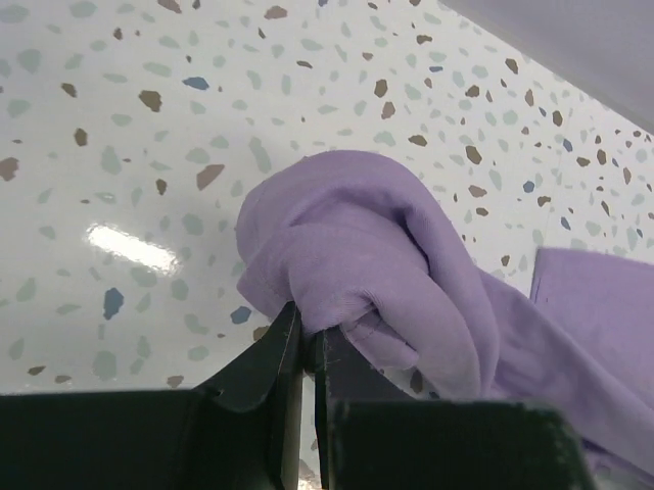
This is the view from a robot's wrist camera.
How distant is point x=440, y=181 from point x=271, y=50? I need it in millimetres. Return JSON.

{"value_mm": 194}

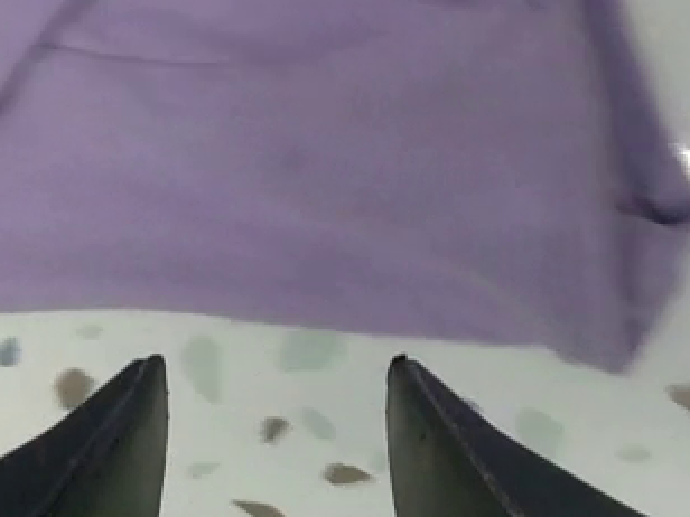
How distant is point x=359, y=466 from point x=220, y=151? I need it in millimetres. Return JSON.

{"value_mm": 101}

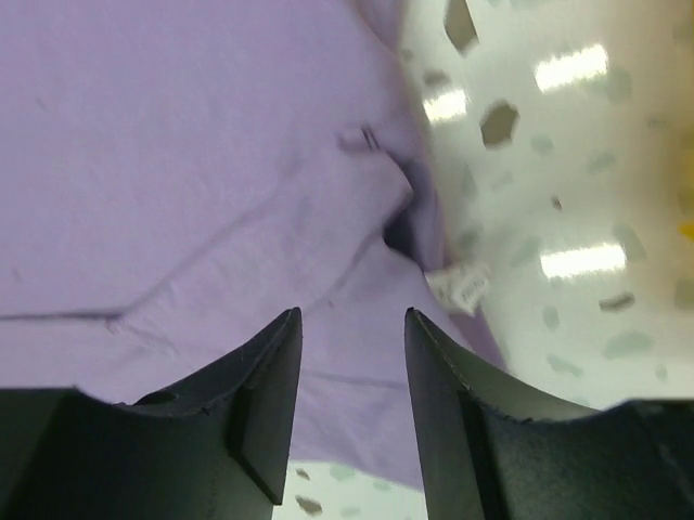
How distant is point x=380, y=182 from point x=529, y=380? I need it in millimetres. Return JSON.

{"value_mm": 126}

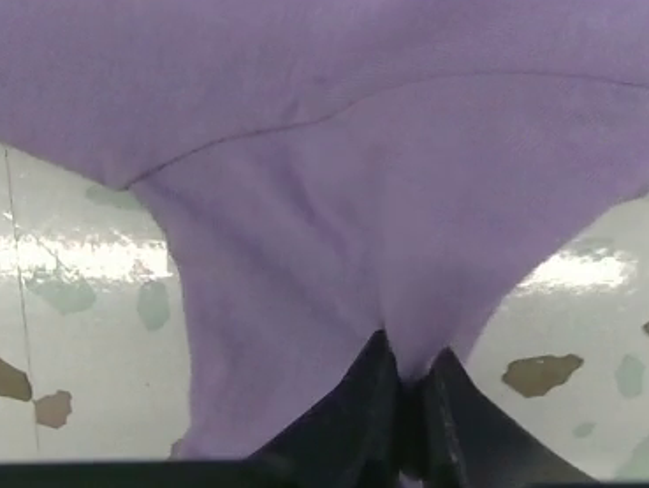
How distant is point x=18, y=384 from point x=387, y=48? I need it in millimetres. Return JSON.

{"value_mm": 111}

